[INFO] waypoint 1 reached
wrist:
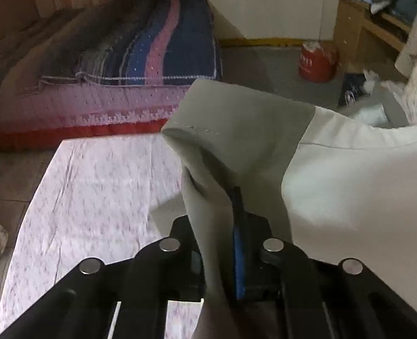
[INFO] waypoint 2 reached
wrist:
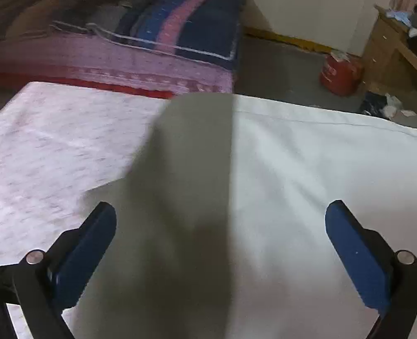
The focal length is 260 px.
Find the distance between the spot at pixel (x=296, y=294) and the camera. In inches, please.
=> 5.6 inches
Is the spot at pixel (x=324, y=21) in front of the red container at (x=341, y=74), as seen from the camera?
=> no
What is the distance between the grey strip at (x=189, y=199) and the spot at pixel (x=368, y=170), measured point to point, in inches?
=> 6.4 inches
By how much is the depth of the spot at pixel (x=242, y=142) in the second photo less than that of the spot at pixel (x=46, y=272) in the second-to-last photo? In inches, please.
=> 1.9 inches
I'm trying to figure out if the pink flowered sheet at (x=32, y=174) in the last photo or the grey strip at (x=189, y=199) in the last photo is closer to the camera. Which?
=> the grey strip
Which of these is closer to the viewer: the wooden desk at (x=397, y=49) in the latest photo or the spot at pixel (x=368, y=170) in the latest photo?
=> the spot at pixel (x=368, y=170) in the latest photo
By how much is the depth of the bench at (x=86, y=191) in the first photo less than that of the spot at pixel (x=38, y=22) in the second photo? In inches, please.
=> 24.6 inches
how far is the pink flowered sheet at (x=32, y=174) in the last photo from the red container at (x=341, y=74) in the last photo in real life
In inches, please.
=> 74.6 inches
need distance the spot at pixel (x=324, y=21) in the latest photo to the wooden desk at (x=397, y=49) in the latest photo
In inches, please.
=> 38.8 inches
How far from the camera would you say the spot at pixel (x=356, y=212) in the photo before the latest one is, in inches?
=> 6.5 inches
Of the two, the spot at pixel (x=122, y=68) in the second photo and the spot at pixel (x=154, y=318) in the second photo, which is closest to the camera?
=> the spot at pixel (x=154, y=318) in the second photo
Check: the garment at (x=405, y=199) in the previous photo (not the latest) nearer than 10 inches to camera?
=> yes
